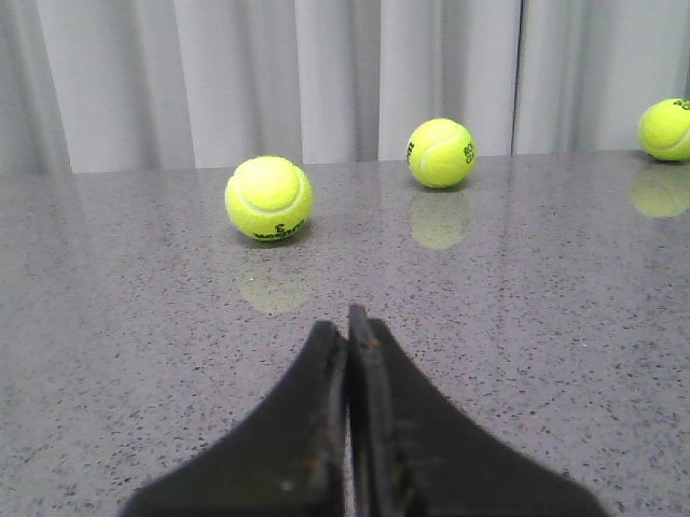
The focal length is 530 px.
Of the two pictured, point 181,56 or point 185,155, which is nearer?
point 181,56

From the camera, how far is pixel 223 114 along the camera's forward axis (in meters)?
0.648

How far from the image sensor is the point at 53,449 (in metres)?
0.227

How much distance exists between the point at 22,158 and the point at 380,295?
567 millimetres

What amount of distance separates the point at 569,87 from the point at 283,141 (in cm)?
35.2

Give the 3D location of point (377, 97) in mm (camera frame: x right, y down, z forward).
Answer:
(38, -165, 635)

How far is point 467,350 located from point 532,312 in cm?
5.5

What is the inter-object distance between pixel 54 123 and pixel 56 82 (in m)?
0.056

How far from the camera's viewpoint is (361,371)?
0.328ft

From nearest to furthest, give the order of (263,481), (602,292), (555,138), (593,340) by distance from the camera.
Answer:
(263,481) → (593,340) → (602,292) → (555,138)

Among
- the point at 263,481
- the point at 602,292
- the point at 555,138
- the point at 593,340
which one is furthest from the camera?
the point at 555,138

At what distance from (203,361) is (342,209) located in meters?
0.244

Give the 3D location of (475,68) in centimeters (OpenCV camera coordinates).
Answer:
(15.3, -19.6, 62.6)

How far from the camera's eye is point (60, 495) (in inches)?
7.99

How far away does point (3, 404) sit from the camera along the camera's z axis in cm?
25.7

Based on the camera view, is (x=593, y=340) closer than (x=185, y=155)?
Yes

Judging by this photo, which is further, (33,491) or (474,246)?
(474,246)

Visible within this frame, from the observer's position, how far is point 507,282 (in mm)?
338

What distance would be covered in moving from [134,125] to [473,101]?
16.44 inches

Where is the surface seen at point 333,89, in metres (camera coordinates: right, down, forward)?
(-0.015, -0.172, 0.629)

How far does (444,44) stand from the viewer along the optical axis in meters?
0.621

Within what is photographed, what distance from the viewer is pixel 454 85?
0.639 m

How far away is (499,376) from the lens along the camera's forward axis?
0.252 metres
